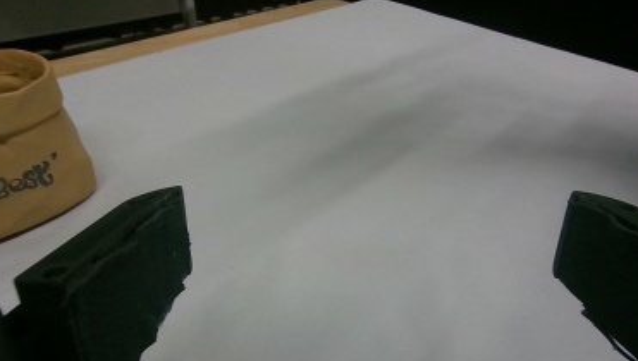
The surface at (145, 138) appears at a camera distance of 29 centimeters.
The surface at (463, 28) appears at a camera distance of 54 centimeters.
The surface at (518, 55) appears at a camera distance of 47 centimeters.
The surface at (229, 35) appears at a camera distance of 47 centimeters.
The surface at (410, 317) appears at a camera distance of 18 centimeters.
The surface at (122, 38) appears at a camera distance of 168 centimeters.
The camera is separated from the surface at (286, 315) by 18 centimeters.
